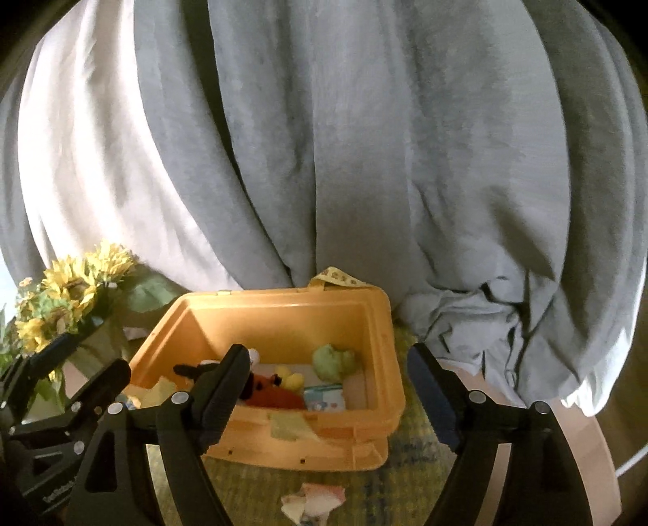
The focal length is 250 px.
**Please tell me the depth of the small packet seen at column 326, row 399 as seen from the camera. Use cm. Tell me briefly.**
Close to 29.3 cm.

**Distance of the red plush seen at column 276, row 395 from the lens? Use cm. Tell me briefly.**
Close to 26.9 cm.

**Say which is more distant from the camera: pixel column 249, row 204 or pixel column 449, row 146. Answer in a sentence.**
It would be pixel column 249, row 204.

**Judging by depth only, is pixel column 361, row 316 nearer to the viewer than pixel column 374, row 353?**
no

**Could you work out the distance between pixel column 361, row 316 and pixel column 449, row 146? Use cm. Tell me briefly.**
roughly 24.2 cm

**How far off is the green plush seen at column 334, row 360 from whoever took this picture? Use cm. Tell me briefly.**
Looks like 33.6 cm.

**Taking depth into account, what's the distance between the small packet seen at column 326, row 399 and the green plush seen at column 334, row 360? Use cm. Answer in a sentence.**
They're about 5.9 cm apart.

